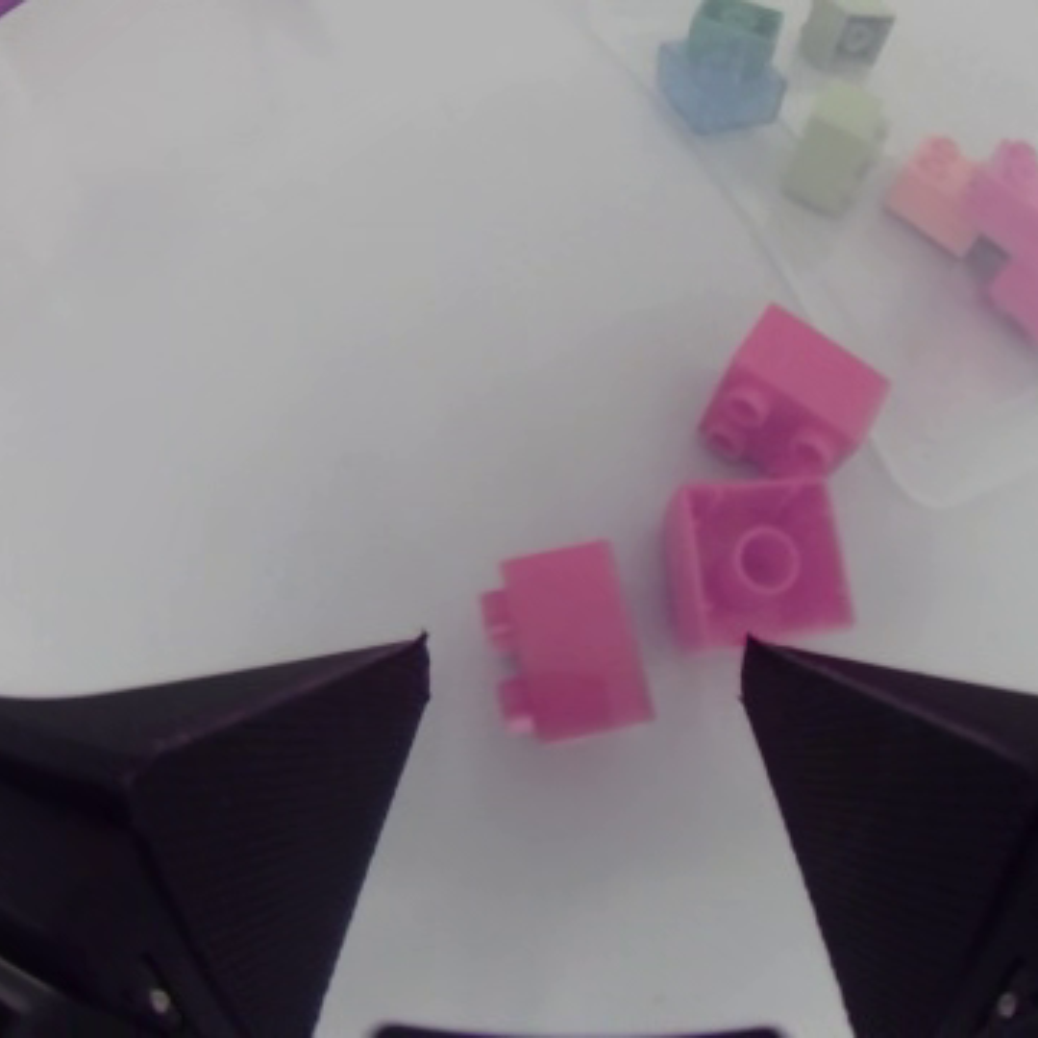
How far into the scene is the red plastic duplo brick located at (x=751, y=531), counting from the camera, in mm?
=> 124 mm from the camera.
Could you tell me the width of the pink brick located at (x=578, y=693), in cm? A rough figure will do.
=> Something like 2 cm.
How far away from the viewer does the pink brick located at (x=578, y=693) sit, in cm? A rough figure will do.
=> 10 cm or so.
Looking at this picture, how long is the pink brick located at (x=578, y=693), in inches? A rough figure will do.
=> 1 in or so.
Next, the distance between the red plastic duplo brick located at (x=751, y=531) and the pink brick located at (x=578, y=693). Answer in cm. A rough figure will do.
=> approx 5 cm
